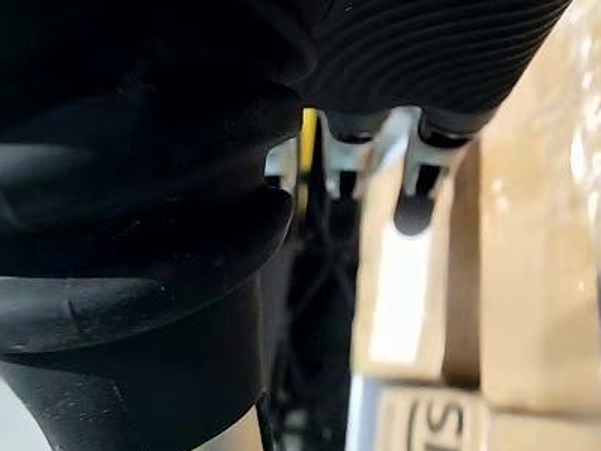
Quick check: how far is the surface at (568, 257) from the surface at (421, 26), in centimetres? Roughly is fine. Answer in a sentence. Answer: The 3D distance between the surface at (568, 257) and the surface at (421, 26) comes to 17 cm.
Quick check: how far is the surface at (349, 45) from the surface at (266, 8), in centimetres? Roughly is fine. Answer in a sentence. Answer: The 3D distance between the surface at (349, 45) and the surface at (266, 8) comes to 3 cm.
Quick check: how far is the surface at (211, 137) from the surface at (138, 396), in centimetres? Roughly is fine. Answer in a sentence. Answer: The 3D distance between the surface at (211, 137) and the surface at (138, 396) comes to 4 cm.
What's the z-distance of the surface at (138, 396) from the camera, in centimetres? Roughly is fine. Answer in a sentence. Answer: The camera is separated from the surface at (138, 396) by 7 cm.
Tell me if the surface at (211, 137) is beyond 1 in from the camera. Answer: yes
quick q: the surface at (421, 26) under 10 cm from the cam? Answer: yes
